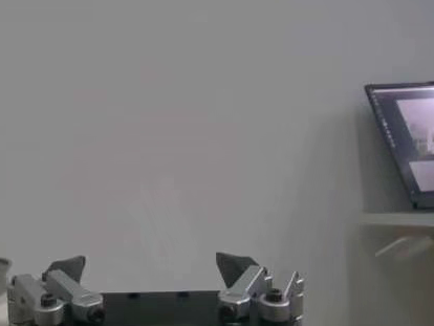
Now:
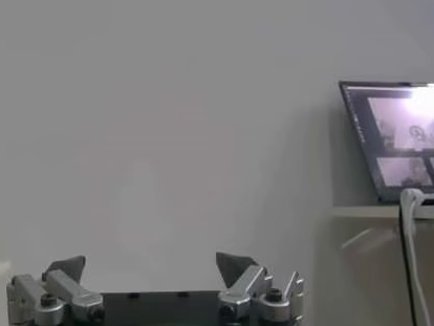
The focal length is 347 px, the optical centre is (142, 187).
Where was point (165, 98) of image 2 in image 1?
[187, 112]
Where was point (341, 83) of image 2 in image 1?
[367, 87]
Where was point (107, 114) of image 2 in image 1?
[131, 132]
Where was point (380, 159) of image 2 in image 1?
[412, 164]
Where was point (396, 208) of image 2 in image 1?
[433, 216]
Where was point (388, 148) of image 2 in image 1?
[421, 151]
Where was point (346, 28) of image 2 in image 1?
[369, 30]
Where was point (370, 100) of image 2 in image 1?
[399, 102]
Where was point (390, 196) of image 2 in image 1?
[426, 202]
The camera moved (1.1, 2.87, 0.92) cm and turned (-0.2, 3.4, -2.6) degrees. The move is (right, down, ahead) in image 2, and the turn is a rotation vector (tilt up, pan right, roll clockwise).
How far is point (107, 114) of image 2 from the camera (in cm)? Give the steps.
Same point in image 1: (131, 132)
Lens distortion: small
With the camera's turn undone = (131, 132) rotated by (0.2, -3.4, 2.6) degrees = (113, 130)
Parallax in y = 130 - 114 = 16 px
Pixels from centre = 130 - 187 = -57 px
Depth = (focal length · move down - pixels from centre · move ahead) / parallax = (347 · 2.87 - (-57) · 0.92) / 16 = (995.89 - (-52.44)) / 16 = 1048.33 / 16 = 65.5 cm
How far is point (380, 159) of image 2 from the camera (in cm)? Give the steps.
Same point in image 1: (412, 164)
Lens distortion: small
With the camera's turn undone = (412, 164) rotated by (0.2, -3.4, 2.6) degrees = (381, 175)
Parallax in y = 175 - 159 = 16 px
Pixels from centre = 175 - 187 = -12 px
Depth = (focal length · move down - pixels from centre · move ahead) / parallax = (347 · 2.87 - (-12) · 0.92) / 16 = (995.89 - (-11.04)) / 16 = 1006.93 / 16 = 62.9 cm
